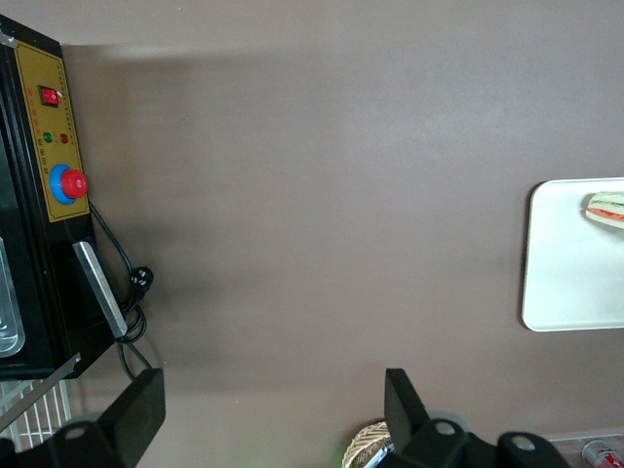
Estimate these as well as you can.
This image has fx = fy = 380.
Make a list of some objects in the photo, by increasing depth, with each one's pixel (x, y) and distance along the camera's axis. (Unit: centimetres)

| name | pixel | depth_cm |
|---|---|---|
| black toaster oven | [57, 305] | 48.1 |
| white tray | [574, 280] | 63.5 |
| metal wire rack | [31, 411] | 63.5 |
| wicker basket | [371, 439] | 64.8 |

